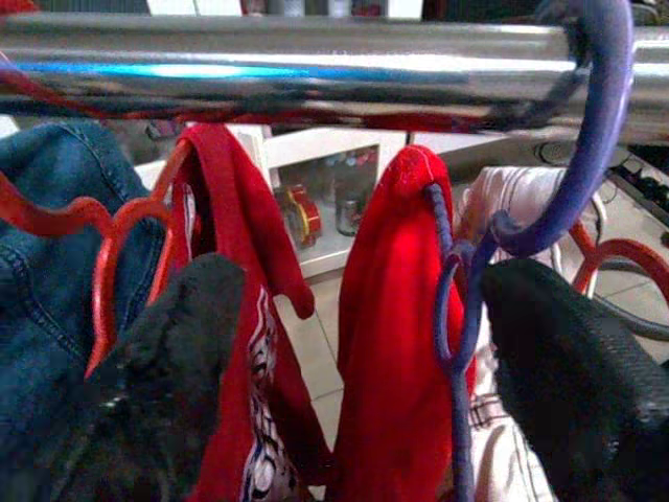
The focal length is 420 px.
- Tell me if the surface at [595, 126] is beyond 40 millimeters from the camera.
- yep
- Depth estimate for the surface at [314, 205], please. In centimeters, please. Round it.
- I'd estimate 96 centimeters.
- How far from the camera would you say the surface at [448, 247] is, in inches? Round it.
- Approximately 9 inches.
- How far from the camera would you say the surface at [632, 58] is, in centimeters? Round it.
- 8 centimeters or so.
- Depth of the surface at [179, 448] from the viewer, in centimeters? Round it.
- Looks like 7 centimeters.
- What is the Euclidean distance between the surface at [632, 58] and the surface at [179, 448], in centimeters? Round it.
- Roughly 11 centimeters in a straight line.
